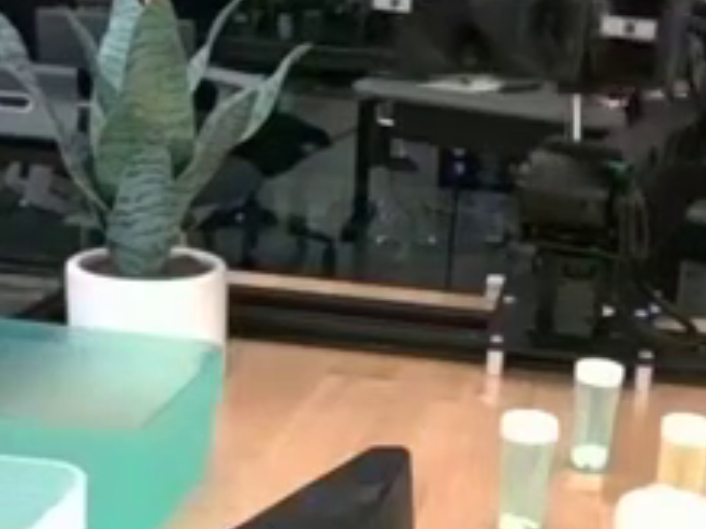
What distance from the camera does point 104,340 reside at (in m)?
0.590

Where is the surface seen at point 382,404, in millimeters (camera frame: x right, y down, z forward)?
(22, 96, 717)

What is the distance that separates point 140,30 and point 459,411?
12.34 inches

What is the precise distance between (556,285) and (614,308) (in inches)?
1.81

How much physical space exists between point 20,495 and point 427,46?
0.300 m

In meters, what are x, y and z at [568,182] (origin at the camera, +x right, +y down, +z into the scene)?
(0.145, -0.055, 0.688)

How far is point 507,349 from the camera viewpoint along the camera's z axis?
78.8cm

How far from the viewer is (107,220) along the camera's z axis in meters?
0.719

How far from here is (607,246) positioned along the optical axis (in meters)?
0.712

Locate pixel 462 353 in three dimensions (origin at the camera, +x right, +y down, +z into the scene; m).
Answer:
(0.087, 0.069, 0.814)

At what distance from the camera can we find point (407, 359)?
81.4 cm

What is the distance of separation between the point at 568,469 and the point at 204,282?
0.256m

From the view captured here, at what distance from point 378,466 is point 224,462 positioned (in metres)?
0.526

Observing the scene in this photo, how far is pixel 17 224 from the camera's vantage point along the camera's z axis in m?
3.634

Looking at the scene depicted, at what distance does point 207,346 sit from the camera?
1.919ft

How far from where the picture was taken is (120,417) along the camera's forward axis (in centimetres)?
58.2

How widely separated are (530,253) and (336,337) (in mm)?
175

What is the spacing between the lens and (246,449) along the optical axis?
0.631m
